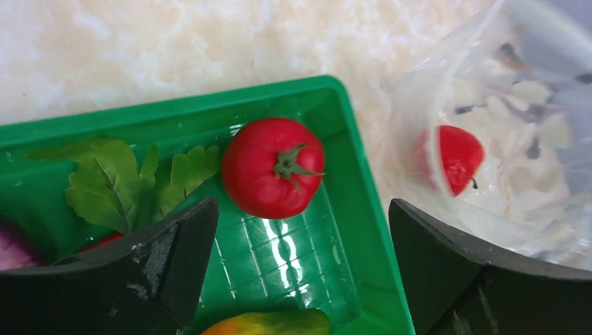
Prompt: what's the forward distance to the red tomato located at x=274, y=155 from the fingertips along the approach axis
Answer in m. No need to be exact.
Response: 0.06 m.

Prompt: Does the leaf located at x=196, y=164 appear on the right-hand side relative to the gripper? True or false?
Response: False.

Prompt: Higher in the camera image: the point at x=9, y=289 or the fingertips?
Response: The fingertips.

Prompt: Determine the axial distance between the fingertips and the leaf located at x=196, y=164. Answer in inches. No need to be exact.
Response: 3 in.

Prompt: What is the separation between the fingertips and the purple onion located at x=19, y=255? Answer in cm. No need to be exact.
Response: 15 cm.

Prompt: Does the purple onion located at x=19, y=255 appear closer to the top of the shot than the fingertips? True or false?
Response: False.

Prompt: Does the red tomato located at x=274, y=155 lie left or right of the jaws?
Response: Left.

